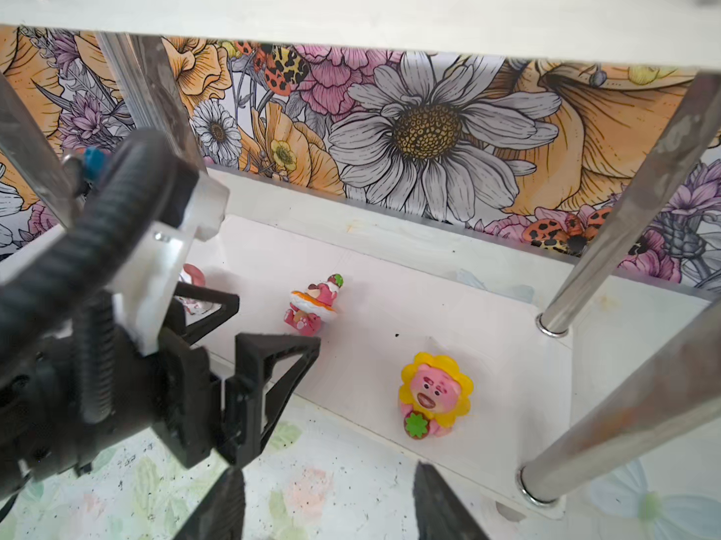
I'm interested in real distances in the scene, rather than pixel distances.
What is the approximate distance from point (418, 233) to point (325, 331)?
0.278 meters

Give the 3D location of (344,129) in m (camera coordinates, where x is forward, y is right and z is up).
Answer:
(0.586, -0.031, 0.223)

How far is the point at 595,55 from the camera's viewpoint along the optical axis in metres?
0.094

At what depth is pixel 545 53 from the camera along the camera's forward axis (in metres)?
0.096

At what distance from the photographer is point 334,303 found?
386mm

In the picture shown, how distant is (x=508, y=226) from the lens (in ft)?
1.908

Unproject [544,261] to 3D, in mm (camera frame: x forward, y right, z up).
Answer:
(533, 272, 9)

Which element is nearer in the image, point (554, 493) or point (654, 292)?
point (554, 493)

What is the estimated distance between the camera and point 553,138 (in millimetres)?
477

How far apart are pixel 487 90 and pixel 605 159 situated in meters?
0.172

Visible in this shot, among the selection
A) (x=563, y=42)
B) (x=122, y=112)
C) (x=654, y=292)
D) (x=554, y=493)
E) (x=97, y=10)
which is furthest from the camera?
(x=122, y=112)

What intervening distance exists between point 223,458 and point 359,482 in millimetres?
195

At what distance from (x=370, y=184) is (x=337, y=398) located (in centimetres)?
42.1

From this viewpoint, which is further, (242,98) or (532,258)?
(242,98)

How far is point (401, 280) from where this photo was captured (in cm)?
41.2

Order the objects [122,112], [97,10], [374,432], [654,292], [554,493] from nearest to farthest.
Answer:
[97,10]
[554,493]
[374,432]
[654,292]
[122,112]

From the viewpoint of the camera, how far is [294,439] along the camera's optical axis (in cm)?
34.4

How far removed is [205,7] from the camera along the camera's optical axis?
115mm

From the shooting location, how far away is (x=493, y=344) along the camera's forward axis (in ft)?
1.156

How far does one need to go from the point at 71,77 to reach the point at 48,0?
26.45 inches

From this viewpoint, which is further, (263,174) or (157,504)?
(263,174)

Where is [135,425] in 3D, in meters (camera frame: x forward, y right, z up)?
(0.151, -0.112, -0.073)

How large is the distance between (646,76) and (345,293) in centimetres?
39.5
